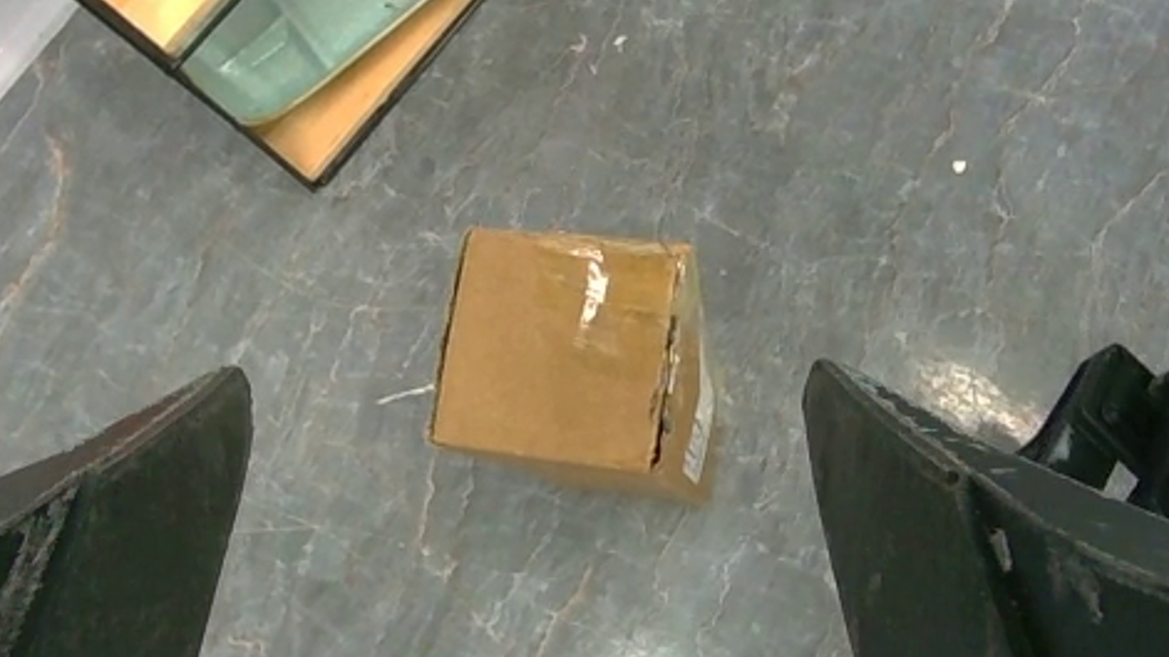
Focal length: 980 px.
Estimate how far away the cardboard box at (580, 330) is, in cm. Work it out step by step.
Physical span ≈ 7.2 cm
Endpoints: (567, 474), (590, 237)
Span in pixels = √((590 - 567)² + (474 - 237)²) = 238 px
Distance = focal length × physical span / span in pixels = 980 × 7.2 / 238 = 29.6 cm
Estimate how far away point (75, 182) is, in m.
0.644
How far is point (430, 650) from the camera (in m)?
0.507
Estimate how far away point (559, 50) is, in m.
0.590
